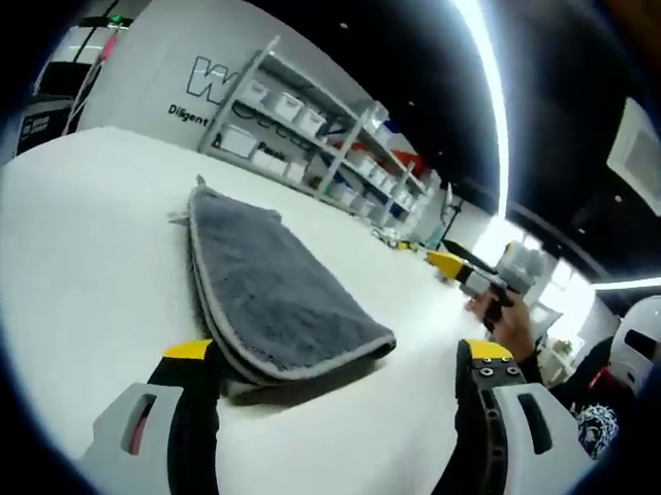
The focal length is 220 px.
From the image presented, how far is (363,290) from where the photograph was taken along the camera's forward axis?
375 millimetres

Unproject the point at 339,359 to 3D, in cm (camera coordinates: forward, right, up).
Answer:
(14.3, 0.4, -8.1)

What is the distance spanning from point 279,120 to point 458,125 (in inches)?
105.07

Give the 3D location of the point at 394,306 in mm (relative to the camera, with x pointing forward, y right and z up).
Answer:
(379, 110, -109)

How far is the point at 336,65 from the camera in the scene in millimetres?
2384

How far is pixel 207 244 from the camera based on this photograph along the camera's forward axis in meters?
0.184

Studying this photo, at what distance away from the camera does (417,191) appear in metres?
4.637

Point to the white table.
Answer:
[83,269]

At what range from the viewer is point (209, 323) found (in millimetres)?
110

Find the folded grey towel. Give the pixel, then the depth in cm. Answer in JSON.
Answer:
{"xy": [274, 294], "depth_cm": 17.3}

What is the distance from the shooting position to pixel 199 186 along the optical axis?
0.963ft

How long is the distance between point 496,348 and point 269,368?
122 mm

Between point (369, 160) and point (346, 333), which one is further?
point (369, 160)

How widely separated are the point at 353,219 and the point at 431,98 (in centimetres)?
244.3

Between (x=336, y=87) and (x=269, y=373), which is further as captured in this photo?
(x=336, y=87)

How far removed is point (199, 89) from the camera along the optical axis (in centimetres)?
161.6

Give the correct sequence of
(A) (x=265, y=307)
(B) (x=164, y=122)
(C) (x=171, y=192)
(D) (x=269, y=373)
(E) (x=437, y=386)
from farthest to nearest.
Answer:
(B) (x=164, y=122)
(C) (x=171, y=192)
(E) (x=437, y=386)
(A) (x=265, y=307)
(D) (x=269, y=373)

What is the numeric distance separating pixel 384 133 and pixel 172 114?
2.898 meters

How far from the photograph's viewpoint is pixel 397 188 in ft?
12.272
